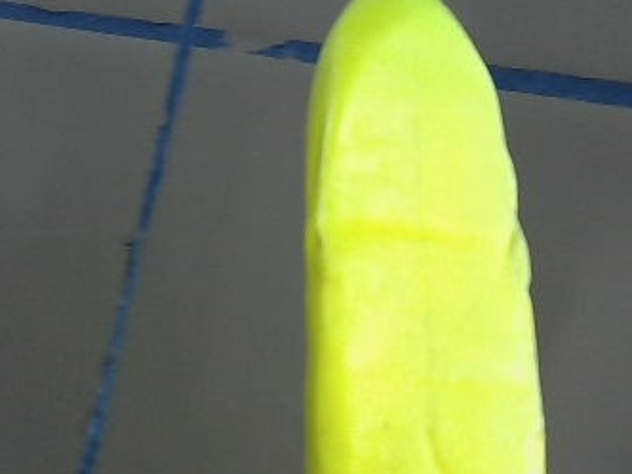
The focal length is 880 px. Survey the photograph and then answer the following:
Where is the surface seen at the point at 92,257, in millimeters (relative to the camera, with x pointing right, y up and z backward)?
(-120, -11, -474)

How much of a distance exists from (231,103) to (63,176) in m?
0.112

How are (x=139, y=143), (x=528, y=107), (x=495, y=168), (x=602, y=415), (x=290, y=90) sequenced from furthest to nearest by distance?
1. (x=139, y=143)
2. (x=290, y=90)
3. (x=528, y=107)
4. (x=602, y=415)
5. (x=495, y=168)

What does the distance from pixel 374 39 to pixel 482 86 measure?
0.020m

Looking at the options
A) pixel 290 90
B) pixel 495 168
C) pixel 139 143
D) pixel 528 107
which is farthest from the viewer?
pixel 139 143

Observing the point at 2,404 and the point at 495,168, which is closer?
the point at 495,168

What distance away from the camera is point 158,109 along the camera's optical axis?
1.524 ft

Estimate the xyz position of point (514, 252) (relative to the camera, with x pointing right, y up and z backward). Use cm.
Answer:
(3.1, -0.2, -13.8)

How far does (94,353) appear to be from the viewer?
1.529 feet

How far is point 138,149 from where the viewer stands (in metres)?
0.468

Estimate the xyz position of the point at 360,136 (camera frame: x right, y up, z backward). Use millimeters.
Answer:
(7, 16, -142)

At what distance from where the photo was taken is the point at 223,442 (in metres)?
0.423

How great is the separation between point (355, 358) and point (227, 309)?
0.306 metres

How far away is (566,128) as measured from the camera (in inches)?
14.34

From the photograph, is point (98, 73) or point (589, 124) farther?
point (98, 73)

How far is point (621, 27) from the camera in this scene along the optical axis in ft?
1.178

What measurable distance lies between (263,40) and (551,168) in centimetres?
15.9

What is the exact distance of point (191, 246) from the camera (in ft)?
1.461

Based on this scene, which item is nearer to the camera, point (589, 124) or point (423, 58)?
point (423, 58)

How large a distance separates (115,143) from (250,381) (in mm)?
152

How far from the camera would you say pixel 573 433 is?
34.8 cm

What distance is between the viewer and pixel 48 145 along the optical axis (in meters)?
0.498
